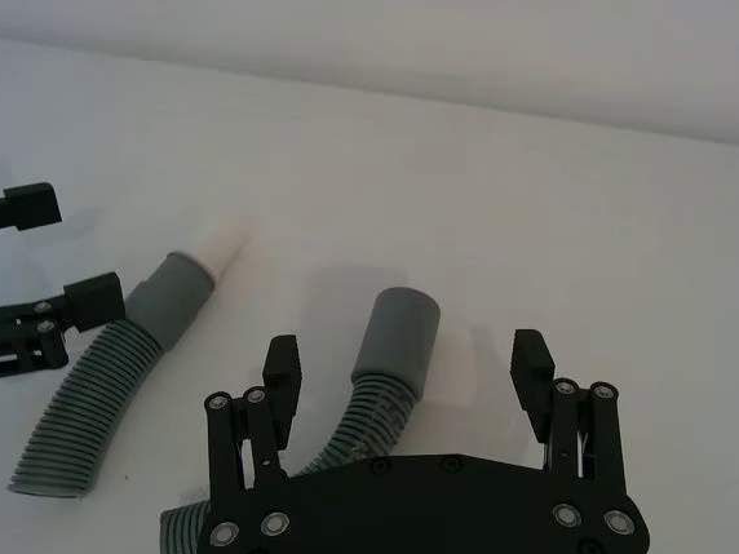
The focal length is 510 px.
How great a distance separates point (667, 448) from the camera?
0.187m

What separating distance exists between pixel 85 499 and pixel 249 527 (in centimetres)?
13.1

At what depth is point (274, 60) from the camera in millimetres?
340

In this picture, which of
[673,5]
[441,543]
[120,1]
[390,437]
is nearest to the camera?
[441,543]

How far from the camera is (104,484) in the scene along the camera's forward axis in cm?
19.7

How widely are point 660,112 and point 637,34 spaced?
5.0 cm

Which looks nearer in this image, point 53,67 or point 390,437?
point 390,437

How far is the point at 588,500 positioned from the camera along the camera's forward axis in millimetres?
101

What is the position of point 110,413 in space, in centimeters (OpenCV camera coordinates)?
(-10.0, 5.3, 19.7)

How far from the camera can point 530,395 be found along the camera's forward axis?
15.1 cm

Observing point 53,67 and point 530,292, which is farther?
point 53,67

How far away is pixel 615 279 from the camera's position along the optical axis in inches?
9.04

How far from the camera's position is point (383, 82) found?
329mm

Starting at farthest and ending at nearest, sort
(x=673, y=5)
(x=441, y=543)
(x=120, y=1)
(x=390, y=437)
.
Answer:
(x=120, y=1), (x=673, y=5), (x=390, y=437), (x=441, y=543)

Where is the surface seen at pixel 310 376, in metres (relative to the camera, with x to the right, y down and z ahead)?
(-0.025, 0.042, 0.215)

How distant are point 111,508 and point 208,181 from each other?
16.7 cm

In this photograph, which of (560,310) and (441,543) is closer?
(441,543)

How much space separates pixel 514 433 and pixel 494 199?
0.121 metres

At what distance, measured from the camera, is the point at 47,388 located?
0.222 meters

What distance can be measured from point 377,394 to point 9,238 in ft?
0.739

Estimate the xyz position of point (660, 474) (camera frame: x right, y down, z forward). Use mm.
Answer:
(108, 74, 182)

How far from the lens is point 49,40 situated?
38.2cm

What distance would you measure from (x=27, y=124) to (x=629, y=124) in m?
0.367
